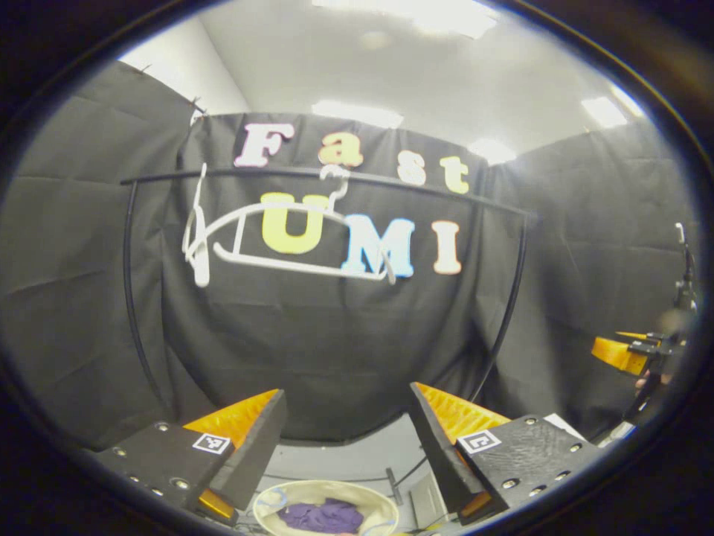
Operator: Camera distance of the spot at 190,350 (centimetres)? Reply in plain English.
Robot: Close to 58.6 centimeters.
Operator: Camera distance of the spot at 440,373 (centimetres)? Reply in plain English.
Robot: Close to 81.3 centimeters.
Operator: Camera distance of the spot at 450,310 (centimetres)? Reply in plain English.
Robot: Close to 78.2 centimeters.
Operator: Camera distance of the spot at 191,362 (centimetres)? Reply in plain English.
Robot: Close to 59.3 centimeters.
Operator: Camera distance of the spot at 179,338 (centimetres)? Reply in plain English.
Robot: Close to 57.1 centimeters.
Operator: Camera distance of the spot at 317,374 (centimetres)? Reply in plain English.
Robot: Close to 68.2 centimeters.
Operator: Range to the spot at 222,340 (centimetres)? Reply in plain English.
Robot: Depth: 60.4 centimeters.
